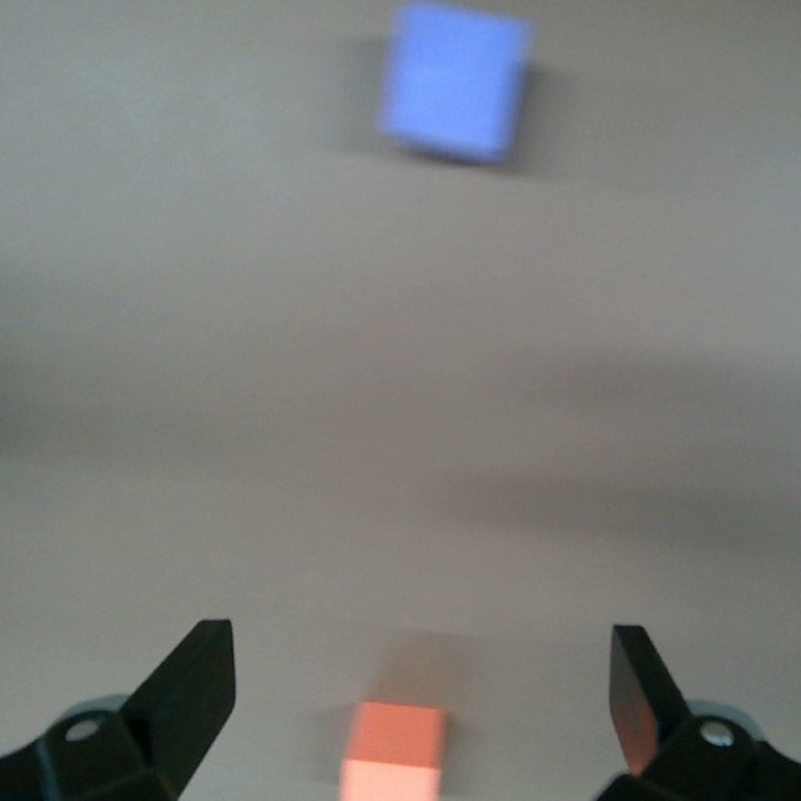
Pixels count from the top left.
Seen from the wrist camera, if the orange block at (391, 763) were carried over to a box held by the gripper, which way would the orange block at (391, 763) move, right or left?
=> Right
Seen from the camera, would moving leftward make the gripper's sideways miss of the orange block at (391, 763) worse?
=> No
